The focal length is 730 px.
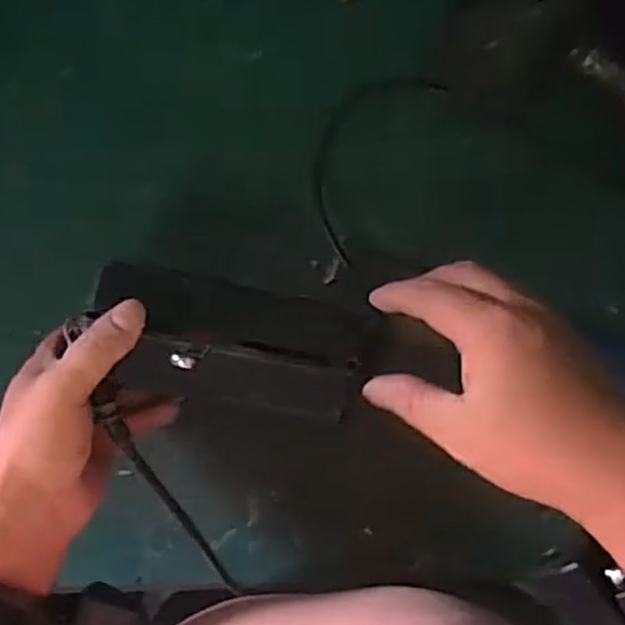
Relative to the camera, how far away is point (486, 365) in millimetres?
307

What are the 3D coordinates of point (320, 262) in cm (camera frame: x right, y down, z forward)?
(0.3, -3.0, 46.1)

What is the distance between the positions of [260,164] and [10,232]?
0.557 feet

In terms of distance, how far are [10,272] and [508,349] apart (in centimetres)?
32.3

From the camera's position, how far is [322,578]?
0.438 m

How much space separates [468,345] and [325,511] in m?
0.178

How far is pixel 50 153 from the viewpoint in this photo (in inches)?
18.73

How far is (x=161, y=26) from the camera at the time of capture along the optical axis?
470 mm

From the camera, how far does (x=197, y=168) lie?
1.548 feet

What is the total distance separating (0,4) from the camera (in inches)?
18.81

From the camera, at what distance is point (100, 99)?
47.3 centimetres

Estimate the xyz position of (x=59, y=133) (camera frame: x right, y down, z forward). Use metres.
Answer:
(-0.166, -0.116, 0.476)

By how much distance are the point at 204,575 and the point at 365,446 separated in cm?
13.0

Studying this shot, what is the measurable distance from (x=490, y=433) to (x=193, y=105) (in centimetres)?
28.7

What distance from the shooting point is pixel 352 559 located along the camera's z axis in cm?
43.6

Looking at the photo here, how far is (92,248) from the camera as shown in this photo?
467 millimetres

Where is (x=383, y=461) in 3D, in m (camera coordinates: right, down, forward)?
(0.041, 0.091, 0.440)
